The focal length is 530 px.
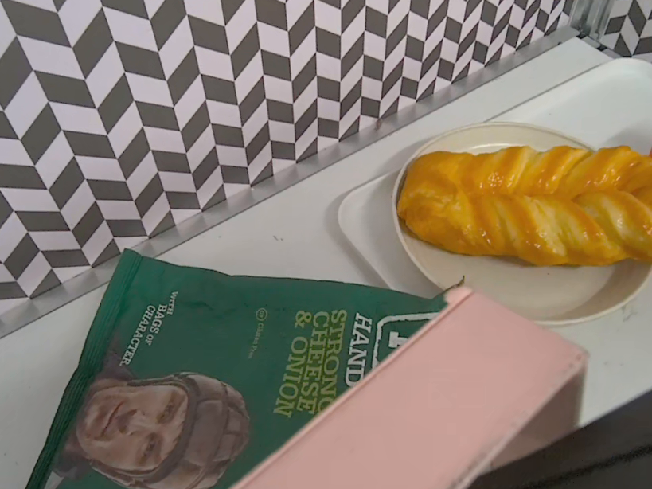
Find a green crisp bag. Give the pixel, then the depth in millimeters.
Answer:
(177, 418), 322 millimeters

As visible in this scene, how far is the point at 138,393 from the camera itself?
0.337 m

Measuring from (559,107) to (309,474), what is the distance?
532 mm

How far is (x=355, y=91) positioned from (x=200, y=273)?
0.205m

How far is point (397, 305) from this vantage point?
0.362 metres

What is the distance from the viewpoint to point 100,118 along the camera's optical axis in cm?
35.5

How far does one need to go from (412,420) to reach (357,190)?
383 millimetres

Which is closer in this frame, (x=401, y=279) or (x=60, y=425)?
(x=60, y=425)

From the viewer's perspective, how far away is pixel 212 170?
1.426 feet

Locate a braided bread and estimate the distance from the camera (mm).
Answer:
[568, 211], 375 mm

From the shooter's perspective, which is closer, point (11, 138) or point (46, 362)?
point (11, 138)

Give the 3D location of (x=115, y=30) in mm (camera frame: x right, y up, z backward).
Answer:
(-126, 119, -329)

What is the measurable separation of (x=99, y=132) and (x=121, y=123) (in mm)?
15

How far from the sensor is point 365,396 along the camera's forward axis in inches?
3.91

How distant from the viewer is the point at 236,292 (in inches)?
15.05

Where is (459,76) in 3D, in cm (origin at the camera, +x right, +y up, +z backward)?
(13.7, 15.7, -55.2)

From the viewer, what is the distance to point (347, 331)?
351mm

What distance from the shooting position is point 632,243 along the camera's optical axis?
1.200 feet
